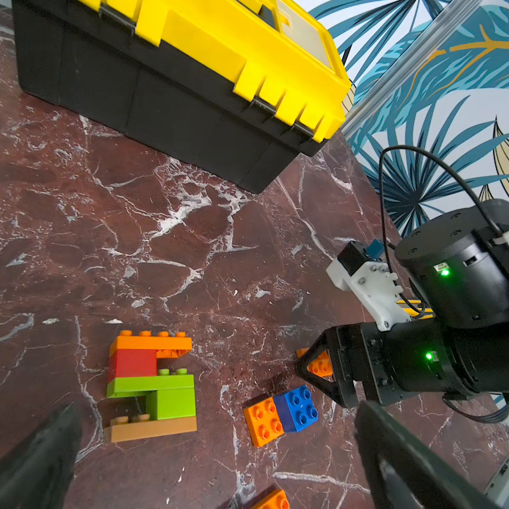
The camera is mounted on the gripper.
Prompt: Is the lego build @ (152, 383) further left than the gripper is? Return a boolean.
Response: true

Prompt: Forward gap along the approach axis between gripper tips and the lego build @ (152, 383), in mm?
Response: 92

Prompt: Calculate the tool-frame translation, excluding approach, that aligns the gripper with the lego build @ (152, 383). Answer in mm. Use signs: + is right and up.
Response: [-49, -95]

